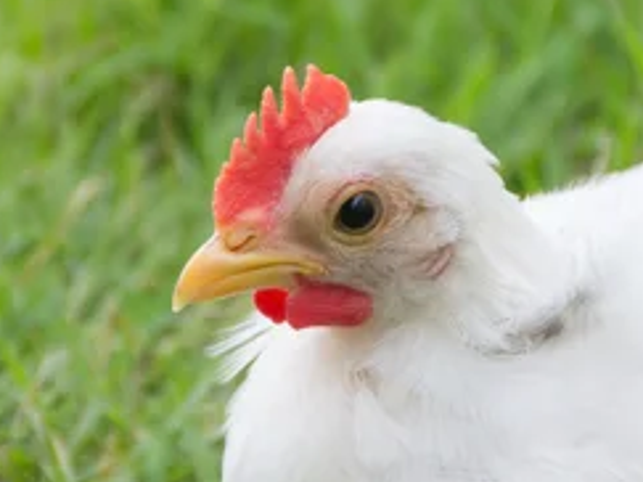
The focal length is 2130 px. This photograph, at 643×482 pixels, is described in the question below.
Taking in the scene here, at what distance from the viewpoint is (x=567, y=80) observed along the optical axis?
3.99 m

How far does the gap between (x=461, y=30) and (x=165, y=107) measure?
60 centimetres

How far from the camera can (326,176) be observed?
8.08ft

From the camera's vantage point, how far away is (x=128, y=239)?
3.82 meters

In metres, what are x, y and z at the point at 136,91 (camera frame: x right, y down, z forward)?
(-0.36, -0.29, 4.15)

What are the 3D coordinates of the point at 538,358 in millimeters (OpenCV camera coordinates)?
(251, 136, 2457)

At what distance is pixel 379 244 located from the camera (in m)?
2.48

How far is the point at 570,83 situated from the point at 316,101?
61.8 inches

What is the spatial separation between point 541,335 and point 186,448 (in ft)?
3.38

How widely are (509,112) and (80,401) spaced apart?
100 centimetres

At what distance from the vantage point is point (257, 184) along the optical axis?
250 centimetres

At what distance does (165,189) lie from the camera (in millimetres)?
3937

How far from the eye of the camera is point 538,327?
8.15 feet

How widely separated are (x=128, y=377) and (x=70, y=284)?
290 millimetres

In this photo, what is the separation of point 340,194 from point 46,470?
3.47 feet

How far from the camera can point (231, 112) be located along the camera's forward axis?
4.10 metres

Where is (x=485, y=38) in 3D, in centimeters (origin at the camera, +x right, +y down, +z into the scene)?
(32, -39, 408)

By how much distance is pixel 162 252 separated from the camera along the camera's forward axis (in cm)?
376
